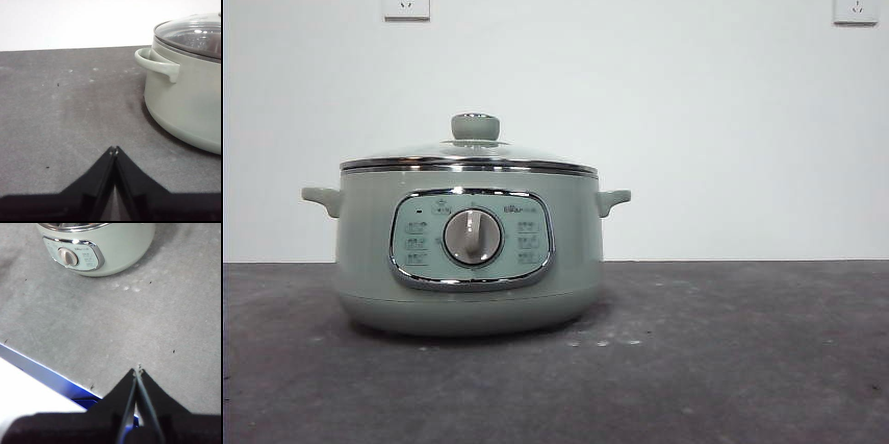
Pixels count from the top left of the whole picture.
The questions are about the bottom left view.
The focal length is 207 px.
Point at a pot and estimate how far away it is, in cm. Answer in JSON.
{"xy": [113, 250], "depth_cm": 39.5}
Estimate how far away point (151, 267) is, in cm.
46.4
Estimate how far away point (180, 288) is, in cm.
43.3
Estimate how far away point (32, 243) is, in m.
0.539
